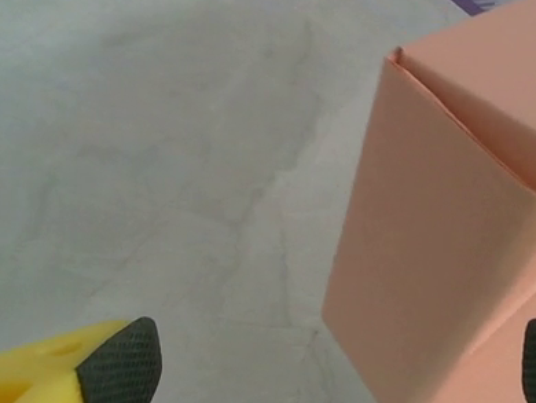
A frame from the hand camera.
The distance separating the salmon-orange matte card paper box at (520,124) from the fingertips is 4.9 cm.
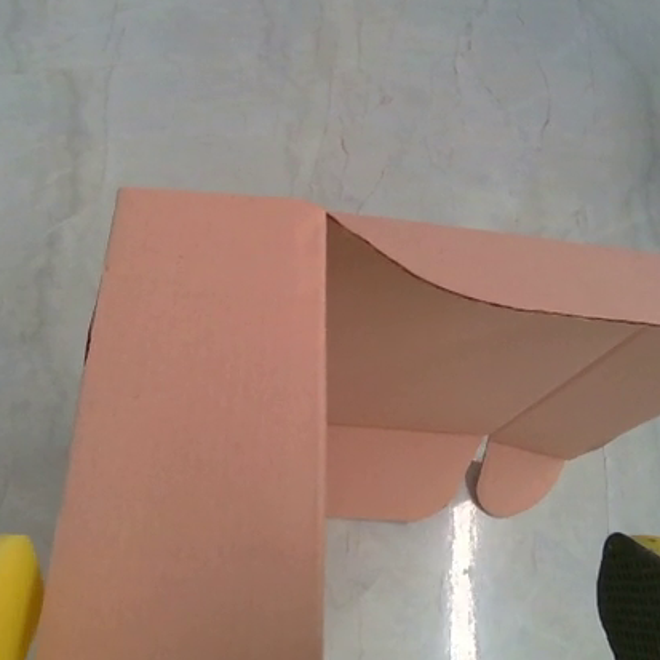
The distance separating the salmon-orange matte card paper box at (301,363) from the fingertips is 3.5 cm.
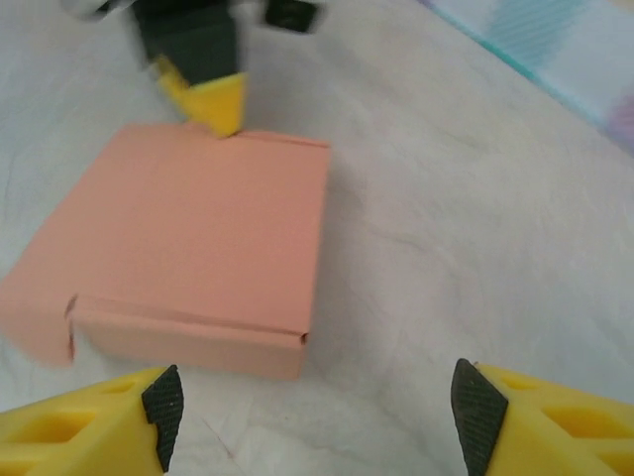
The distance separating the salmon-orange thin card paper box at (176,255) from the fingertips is 12.3 cm.
